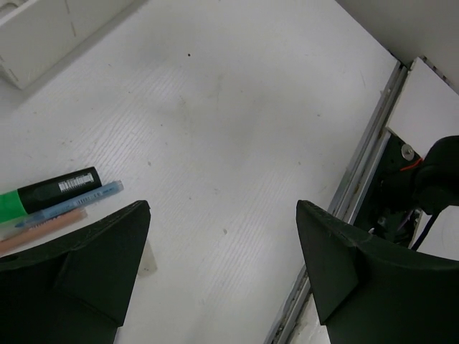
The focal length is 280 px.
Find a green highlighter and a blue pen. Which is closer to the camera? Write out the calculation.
Green highlighter: at (24, 201), depth ≈ 27.0 cm
Blue pen: at (113, 188), depth ≈ 30.7 cm
Comparison: 27.0 < 30.7
Answer: green highlighter
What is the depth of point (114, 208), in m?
0.31
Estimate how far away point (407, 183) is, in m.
0.39
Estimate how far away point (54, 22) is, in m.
0.28
